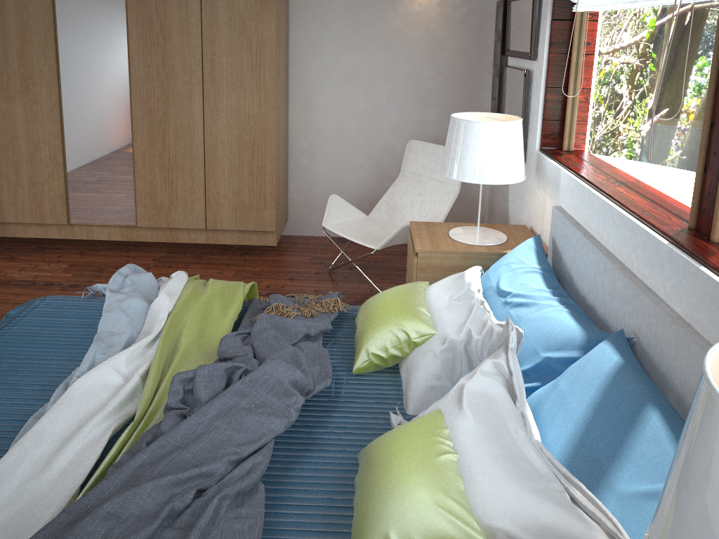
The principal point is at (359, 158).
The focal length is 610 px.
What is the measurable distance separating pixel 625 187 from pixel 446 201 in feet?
4.57

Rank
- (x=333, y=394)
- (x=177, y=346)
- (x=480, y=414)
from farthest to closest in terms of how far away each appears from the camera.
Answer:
1. (x=177, y=346)
2. (x=333, y=394)
3. (x=480, y=414)

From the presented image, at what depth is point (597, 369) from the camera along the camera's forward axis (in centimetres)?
169

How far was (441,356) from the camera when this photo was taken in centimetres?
199

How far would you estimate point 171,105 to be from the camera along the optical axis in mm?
3712

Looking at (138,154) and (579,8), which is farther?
(138,154)

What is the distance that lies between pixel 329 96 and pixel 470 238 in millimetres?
1754

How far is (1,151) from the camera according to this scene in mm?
3793

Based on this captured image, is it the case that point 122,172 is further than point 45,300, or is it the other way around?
point 122,172

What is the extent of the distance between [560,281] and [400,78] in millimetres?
2074

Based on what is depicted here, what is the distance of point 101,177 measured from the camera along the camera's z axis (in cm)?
383

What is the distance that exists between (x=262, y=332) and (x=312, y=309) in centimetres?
38

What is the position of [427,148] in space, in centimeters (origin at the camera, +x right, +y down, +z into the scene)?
(43, -6, 387)

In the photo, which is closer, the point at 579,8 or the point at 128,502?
the point at 128,502

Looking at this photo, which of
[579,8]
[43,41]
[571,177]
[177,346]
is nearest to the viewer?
[177,346]

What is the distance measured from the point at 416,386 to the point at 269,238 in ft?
6.87

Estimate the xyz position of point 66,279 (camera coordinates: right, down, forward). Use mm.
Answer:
(-1721, 712, 3597)

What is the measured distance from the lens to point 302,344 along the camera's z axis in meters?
2.15

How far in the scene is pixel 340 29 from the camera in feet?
13.7

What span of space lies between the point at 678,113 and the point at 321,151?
2.71m

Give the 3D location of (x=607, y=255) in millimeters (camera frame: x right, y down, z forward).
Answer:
(853, 333, 2106)

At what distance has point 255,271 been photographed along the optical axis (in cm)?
379

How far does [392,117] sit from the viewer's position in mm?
4300
